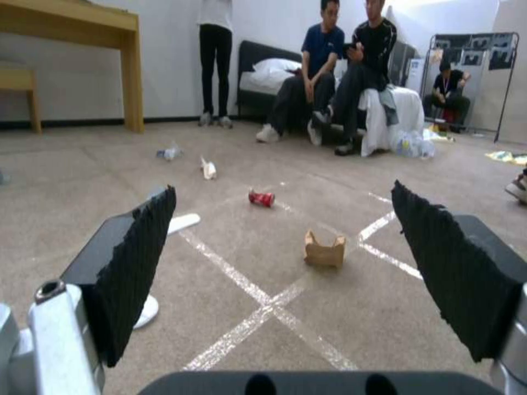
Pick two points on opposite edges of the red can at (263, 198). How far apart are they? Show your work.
True size ≈ 13.8 cm
Edge pixels: (247, 196), (274, 201)
Size in pixels = √((274 - 247)² + (201 - 196)²) = 27 px
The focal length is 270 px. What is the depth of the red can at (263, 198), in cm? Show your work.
Depth = focal length × true size / size in pixels = 270 × 13.8 / 27 = 138.0 cm
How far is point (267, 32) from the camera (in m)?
3.999
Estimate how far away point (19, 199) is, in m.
1.185
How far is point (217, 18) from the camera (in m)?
2.946
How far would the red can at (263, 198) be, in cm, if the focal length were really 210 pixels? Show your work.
Depth = focal length × true size / size in pixels = 210 × 13.8 / 27 = 107.3 cm
